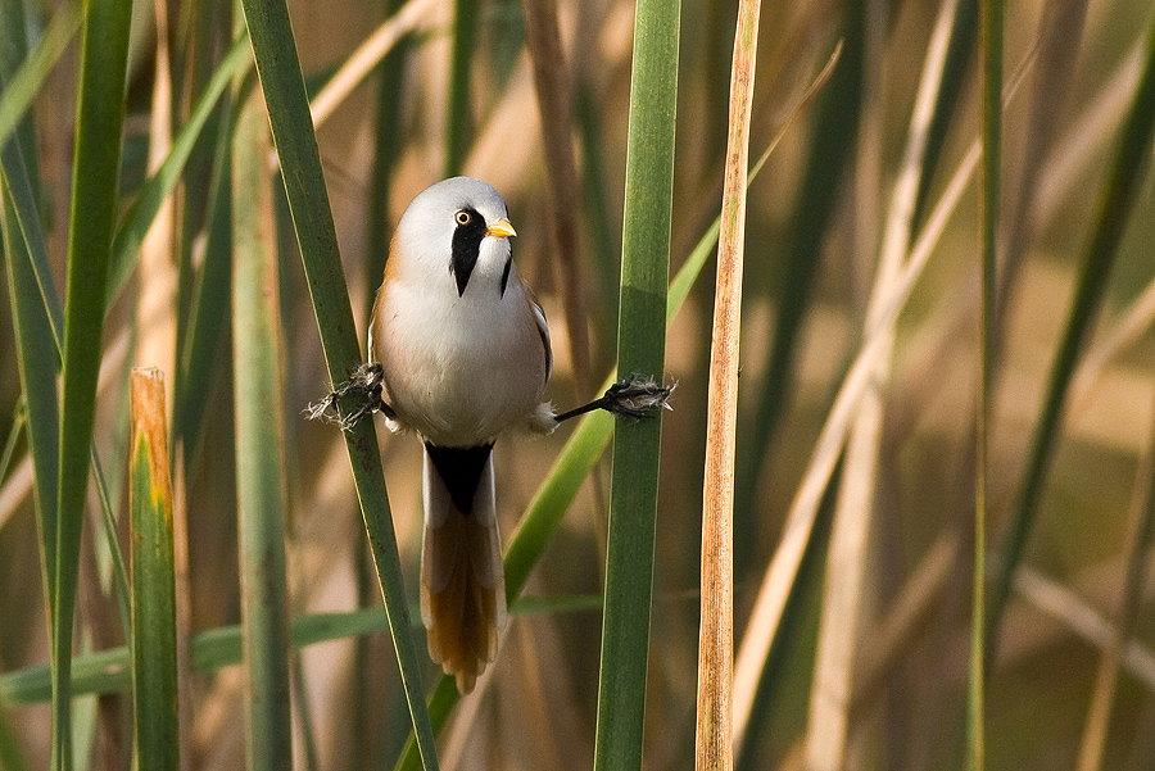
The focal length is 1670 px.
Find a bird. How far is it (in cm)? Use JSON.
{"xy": [461, 397], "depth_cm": 46.5}
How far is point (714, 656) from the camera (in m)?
0.385
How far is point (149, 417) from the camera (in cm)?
38.9
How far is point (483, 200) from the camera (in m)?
0.450
